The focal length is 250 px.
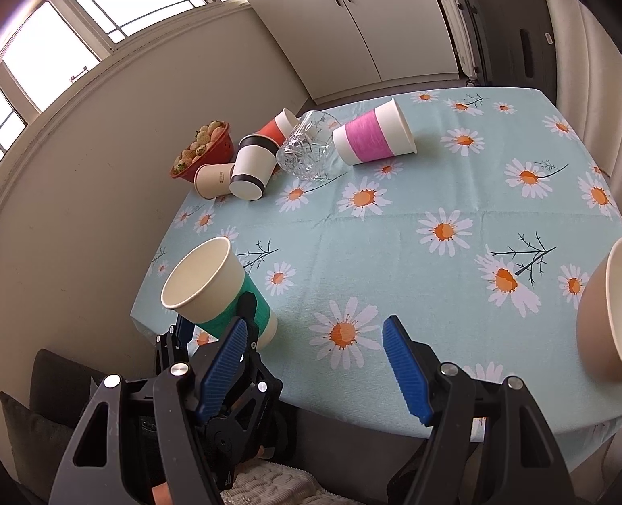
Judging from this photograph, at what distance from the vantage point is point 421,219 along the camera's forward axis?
0.228 m

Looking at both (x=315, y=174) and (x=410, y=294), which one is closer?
(x=410, y=294)

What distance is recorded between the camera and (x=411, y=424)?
0.457 ft

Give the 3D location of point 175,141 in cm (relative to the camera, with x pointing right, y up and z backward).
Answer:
(-50.2, 41.6, -75.6)

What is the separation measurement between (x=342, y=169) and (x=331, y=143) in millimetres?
40

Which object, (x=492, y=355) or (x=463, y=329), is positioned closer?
(x=492, y=355)

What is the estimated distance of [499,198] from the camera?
0.194 m

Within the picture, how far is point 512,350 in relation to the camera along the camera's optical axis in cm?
12.9

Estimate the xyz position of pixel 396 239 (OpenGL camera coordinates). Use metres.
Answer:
(0.083, 0.013, -0.230)

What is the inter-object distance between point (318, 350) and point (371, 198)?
0.174m

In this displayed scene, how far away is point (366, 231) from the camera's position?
0.253 m

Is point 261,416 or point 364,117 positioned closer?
point 261,416

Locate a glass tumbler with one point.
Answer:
(306, 149)

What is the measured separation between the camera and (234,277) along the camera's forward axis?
0.178 m

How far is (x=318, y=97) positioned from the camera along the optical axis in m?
1.481

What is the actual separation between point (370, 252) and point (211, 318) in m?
0.156

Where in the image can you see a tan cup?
(610, 314)

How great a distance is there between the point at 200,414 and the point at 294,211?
0.283 m

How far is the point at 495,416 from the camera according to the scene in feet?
0.167
